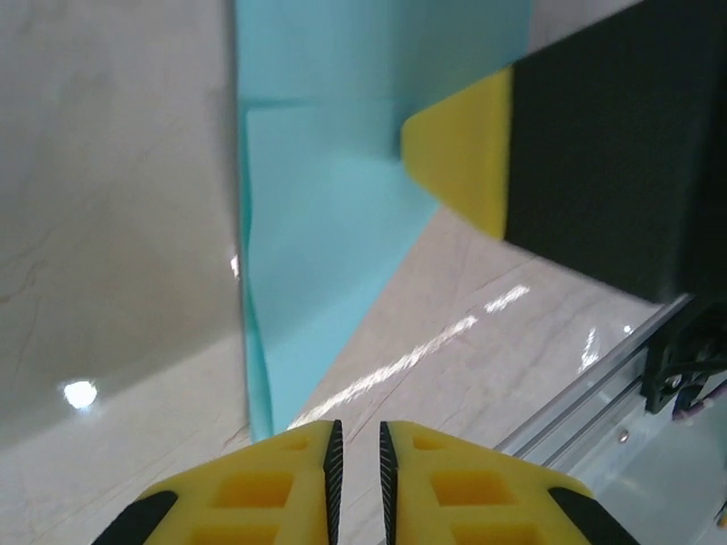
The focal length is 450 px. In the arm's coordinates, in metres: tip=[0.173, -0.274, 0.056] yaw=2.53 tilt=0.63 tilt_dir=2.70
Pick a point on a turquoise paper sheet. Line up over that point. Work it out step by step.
Turquoise paper sheet: pixel (334, 73)
Where the gripper would land: (273, 359)
Gap right in the picture ~ 0.021 m
Gap up in the picture ~ 0.073 m
Picture right, in the arm's axes = (cos(yaw), sin(yaw)) = (cos(2.53), sin(2.53)) = (-0.819, 0.574)
Picture up, in the arm's axes = (-sin(yaw), cos(yaw)) = (-0.574, -0.819)
Move = gap right * picture right + gap up * picture up = 0.021 * (-0.819, 0.574) + 0.073 * (-0.574, -0.819) = (-0.059, -0.048) m
Target = tip + move = (0.173, -0.274) + (-0.059, -0.048) = (0.114, -0.322) m
Distance to move = sqrt((-0.059)**2 + (-0.048)**2) = 0.076 m
Already lined up (within 0.02 m)? 0.076 >= 0.02, so no
